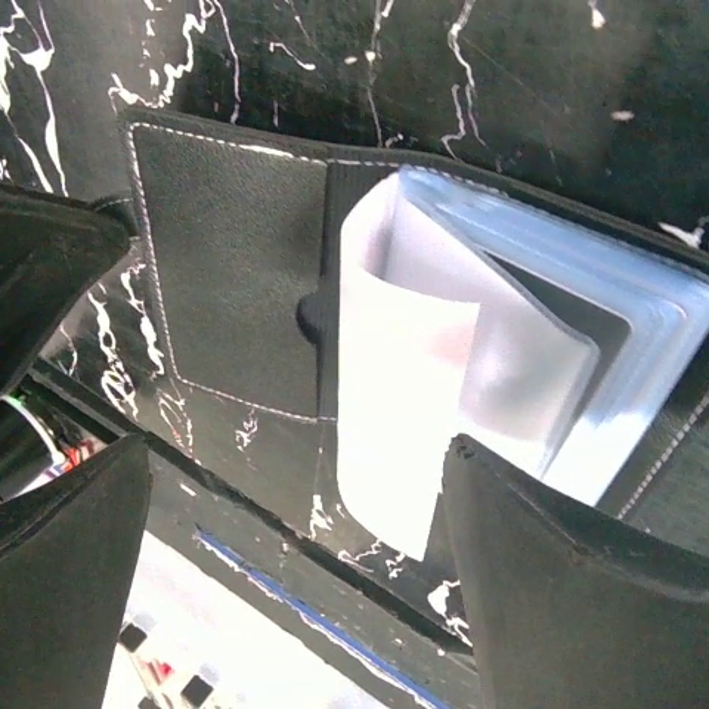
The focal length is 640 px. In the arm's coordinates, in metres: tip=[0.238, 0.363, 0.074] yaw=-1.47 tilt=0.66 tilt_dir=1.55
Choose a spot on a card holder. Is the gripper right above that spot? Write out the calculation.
Card holder: pixel (251, 195)
Spot straight below the gripper: (357, 376)
Offset right in the picture ≈ -0.046 m
Offset up in the picture ≈ 0.028 m
Picture right, in the arm's axes = (cos(yaw), sin(yaw)) = (cos(-1.47), sin(-1.47)) = (0.101, -0.995)
Picture up, in the arm's axes = (-sin(yaw), cos(yaw)) = (0.995, 0.101)
Move = offset right · picture right + offset up · picture up = -0.046 · (0.101, -0.995) + 0.028 · (0.995, 0.101) = (0.023, 0.049) m
New position = tip + move = (0.238, 0.363) + (0.023, 0.049) = (0.261, 0.412) m
Length of the move = √(0.023² + 0.049²) = 0.054 m
Lined up (within 0.02 m)? 0.054 ≥ 0.02, so no
